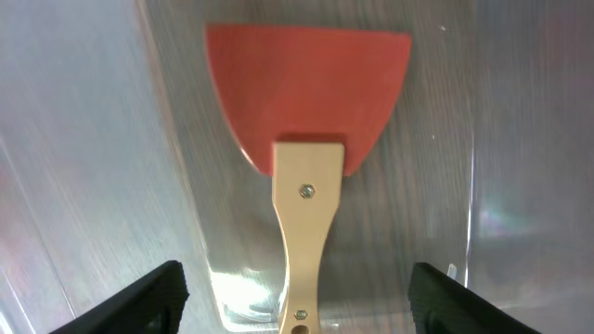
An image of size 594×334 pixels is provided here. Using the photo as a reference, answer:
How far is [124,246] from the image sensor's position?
19.0 cm

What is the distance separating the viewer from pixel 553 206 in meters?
0.17

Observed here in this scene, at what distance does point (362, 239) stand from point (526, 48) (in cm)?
13.2

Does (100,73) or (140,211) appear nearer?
(100,73)

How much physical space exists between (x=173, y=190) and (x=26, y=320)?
15.3cm

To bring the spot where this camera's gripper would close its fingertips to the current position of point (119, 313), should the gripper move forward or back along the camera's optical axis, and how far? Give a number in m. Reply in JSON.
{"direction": "back", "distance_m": 0.033}

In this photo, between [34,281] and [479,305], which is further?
[34,281]

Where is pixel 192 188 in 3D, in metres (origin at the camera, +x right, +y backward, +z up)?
(-0.060, -0.177, -0.013)

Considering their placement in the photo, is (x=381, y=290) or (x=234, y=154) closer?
(x=234, y=154)

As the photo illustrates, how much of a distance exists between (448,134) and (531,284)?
11.4 cm

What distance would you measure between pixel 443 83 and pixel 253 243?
0.459ft

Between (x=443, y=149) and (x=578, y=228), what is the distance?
0.10 metres

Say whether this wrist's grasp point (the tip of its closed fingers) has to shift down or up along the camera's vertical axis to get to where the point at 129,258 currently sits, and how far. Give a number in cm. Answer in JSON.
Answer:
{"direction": "down", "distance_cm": 2.4}

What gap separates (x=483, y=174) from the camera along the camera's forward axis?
0.553ft

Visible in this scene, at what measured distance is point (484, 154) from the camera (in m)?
0.17

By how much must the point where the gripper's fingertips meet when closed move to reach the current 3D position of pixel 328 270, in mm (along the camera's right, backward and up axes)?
(21, -94, -31)

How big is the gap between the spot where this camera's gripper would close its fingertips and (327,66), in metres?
0.09

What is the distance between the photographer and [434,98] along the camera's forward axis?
15.8 centimetres

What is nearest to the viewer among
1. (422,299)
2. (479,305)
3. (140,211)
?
(479,305)

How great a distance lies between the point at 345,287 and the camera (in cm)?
19.2

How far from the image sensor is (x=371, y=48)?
0.437 feet

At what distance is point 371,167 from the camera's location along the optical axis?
0.17 meters

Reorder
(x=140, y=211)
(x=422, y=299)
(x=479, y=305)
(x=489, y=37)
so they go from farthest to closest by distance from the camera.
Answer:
1. (x=140, y=211)
2. (x=489, y=37)
3. (x=422, y=299)
4. (x=479, y=305)

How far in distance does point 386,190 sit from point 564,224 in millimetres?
108

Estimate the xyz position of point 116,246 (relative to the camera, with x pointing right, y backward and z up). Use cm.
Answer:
(-11.3, -19.0, -5.1)

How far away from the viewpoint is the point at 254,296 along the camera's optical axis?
19.6cm

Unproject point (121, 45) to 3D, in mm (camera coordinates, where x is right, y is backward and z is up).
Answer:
(-90, -156, 63)
